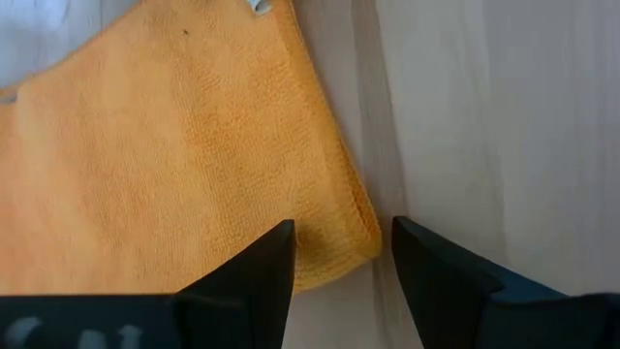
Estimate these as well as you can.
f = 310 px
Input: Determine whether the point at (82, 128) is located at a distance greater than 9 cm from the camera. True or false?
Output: true
